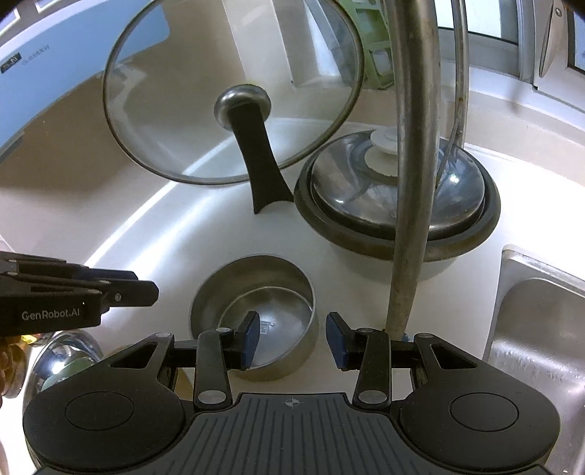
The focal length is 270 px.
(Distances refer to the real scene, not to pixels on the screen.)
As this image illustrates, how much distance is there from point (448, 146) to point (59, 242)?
482 mm

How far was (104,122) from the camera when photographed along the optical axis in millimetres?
274

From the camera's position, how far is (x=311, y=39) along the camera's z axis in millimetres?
358

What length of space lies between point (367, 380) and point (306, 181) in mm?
216

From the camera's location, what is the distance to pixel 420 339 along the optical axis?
80 millimetres

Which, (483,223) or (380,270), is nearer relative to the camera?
(483,223)

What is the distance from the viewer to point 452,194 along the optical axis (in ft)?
0.624

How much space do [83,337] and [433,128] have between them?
0.377m

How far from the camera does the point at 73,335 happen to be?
258 mm

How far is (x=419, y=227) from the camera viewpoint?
0.352ft

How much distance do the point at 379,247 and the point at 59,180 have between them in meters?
0.372

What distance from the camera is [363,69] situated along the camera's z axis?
0.957ft

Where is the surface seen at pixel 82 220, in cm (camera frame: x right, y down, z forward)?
(-28.0, -3.8, 29.4)

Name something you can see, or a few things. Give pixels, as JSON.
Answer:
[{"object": "steel sink", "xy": [538, 329]}]

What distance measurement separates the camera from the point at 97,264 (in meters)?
0.317

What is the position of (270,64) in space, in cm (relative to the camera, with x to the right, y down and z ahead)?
(-3.0, -31.8, 39.2)

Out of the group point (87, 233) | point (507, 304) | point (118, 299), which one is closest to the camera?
point (118, 299)

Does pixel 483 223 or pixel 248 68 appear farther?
pixel 248 68
